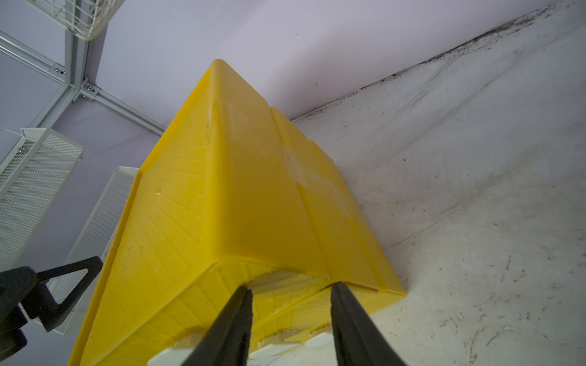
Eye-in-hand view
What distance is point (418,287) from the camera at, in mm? 212mm
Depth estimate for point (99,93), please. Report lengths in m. 0.551m
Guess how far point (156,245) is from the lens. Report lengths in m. 0.117m
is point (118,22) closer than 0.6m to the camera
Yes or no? Yes
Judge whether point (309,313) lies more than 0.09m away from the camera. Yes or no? Yes
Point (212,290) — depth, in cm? 8.2cm
